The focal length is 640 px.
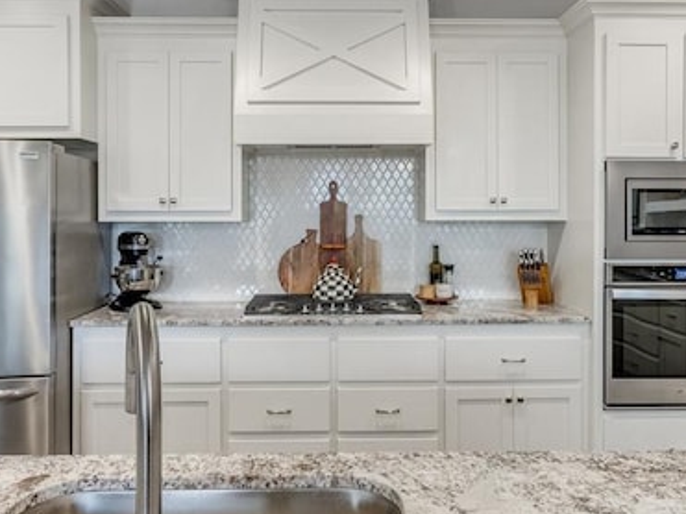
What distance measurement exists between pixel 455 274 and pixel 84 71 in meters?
2.09

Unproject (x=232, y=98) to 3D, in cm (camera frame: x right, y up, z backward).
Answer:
(-53, 77, -311)

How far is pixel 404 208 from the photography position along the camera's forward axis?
3.43 m

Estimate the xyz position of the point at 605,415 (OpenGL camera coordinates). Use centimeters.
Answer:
(114, -68, -279)

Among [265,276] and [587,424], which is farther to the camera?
[265,276]

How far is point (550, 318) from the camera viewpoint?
2.82 metres

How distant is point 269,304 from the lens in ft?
10.3

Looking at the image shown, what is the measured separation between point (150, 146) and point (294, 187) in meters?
0.76

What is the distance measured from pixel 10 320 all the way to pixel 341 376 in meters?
1.35

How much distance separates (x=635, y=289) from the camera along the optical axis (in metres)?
2.72

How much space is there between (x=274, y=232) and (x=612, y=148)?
1756 millimetres

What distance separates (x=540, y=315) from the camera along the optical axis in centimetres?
287

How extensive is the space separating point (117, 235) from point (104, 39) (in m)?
1.00

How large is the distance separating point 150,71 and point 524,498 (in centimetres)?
266

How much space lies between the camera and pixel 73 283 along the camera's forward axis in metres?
2.92

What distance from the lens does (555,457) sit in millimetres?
1334

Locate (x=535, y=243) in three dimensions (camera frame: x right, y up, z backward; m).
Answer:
(1.05, 0.08, -3.44)

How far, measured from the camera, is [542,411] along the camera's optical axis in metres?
2.86

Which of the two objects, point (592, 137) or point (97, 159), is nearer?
point (592, 137)

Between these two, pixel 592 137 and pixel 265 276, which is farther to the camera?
pixel 265 276

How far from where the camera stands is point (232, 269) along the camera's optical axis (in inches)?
138
